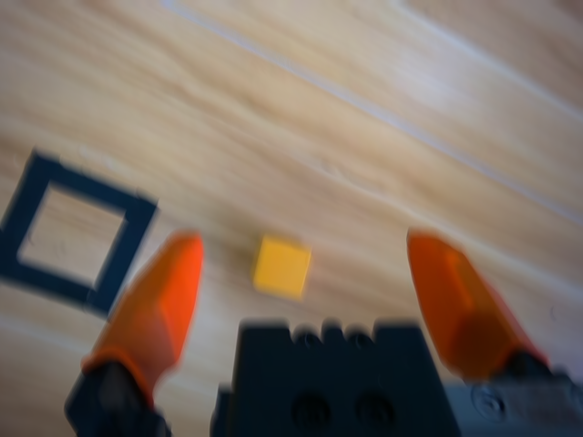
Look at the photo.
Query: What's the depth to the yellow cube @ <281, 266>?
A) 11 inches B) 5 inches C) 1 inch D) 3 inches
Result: A
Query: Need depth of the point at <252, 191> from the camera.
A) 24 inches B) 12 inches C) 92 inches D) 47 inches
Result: B
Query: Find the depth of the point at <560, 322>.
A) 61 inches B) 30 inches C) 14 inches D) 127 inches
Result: C
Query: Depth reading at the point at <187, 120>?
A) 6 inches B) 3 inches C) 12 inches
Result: C
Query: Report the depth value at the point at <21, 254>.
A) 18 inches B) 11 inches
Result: B
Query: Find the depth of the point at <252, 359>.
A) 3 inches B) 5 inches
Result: A
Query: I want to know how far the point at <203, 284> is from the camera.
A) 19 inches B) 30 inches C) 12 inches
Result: C
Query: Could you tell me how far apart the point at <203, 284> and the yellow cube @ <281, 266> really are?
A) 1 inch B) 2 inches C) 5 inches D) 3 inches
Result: D
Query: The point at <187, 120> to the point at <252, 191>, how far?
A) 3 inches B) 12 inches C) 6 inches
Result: A
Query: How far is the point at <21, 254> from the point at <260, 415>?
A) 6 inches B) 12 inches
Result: B
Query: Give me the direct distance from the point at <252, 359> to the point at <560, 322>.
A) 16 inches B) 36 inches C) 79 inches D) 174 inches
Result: A
